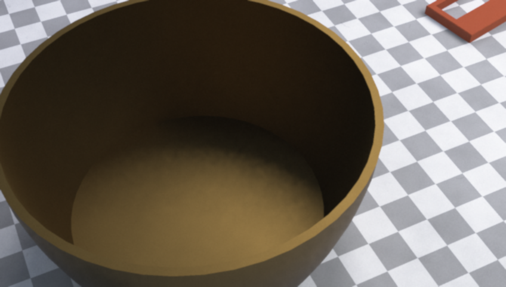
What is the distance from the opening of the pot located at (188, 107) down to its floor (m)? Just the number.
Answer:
0.089
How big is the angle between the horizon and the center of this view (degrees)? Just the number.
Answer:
48
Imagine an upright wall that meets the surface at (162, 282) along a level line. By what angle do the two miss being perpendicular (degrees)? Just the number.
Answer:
86
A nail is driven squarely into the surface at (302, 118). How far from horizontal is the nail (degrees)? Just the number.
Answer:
19
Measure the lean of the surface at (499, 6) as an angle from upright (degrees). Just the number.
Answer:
90
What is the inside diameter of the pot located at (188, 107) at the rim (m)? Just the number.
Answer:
0.204
